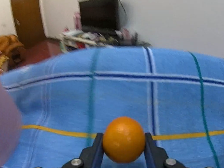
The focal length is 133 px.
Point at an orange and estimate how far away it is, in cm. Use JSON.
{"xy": [123, 142], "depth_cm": 9.5}
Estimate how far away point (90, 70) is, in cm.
17.1
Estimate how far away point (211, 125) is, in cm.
15.6
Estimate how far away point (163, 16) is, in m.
1.053
